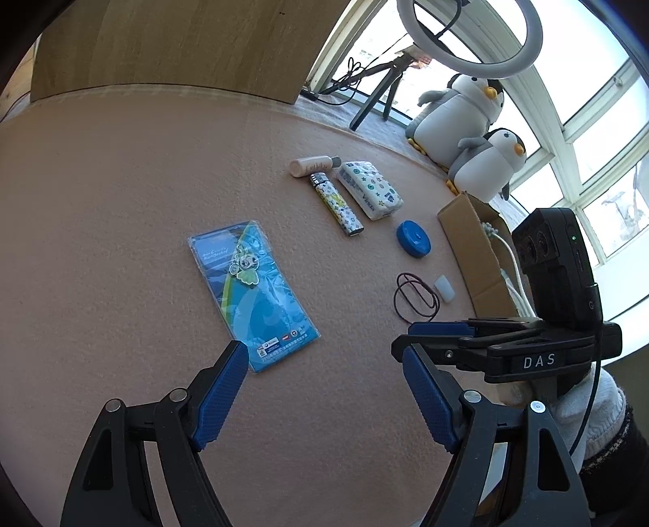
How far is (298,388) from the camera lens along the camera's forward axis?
16.2cm

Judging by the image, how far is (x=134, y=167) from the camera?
0.554 feet

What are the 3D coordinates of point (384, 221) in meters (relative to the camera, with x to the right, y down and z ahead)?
(0.072, -0.068, 0.295)

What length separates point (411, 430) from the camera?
0.183 metres

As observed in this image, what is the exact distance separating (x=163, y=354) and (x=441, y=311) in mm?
279

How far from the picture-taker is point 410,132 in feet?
1.659

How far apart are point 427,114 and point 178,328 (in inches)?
24.57

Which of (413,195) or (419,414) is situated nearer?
(419,414)

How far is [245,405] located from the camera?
140 millimetres

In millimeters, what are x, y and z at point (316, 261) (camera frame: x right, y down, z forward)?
(-8, -14, 219)

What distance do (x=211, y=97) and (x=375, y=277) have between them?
1.116 ft

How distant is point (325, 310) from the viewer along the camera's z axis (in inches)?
7.92

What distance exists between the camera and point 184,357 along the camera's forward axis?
0.136 metres

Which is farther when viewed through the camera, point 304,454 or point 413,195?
point 413,195

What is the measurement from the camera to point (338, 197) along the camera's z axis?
25.8 cm

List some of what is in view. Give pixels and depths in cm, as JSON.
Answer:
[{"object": "patterned lighter", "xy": [336, 205], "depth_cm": 25.0}, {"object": "tissue pack", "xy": [370, 189], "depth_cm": 26.4}, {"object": "pink mat", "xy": [121, 243], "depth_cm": 14.1}, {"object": "blue packet", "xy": [249, 290], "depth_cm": 17.2}, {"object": "cardboard box", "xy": [472, 251], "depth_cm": 31.4}, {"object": "cream tube", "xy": [310, 165], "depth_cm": 25.1}]

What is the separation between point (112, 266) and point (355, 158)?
0.330 meters

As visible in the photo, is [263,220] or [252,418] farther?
[263,220]
